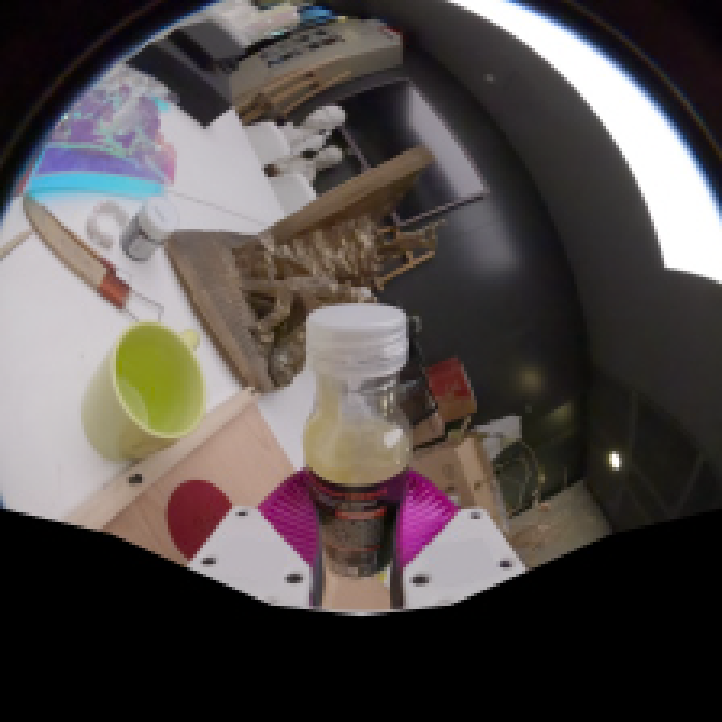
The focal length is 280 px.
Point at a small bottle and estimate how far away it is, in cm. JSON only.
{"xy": [356, 436], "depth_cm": 9.6}
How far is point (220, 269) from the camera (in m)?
0.36
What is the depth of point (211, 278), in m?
0.33
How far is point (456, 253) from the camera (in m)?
2.20
